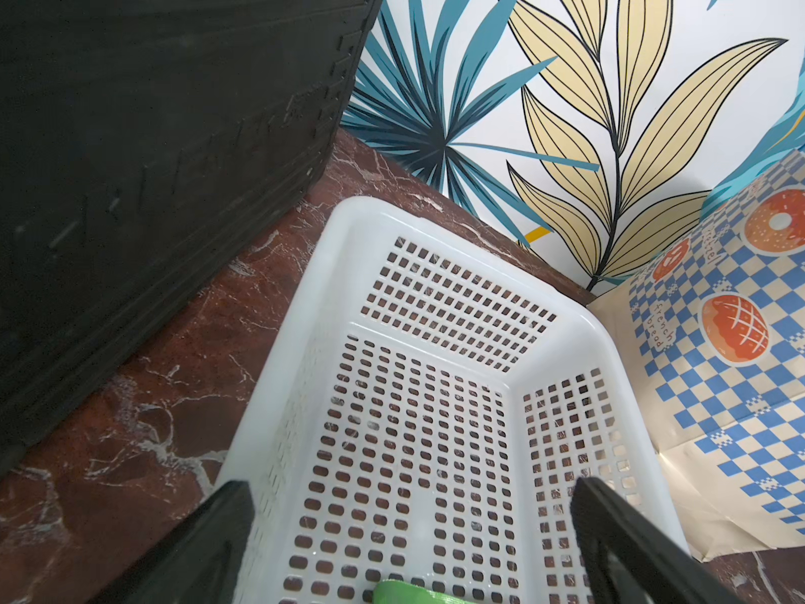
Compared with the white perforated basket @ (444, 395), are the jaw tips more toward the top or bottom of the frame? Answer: Bottom
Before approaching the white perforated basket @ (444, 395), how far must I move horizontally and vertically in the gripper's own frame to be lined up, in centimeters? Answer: Right 3.0cm and down 12.4cm
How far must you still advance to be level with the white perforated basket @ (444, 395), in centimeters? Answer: 17.7cm
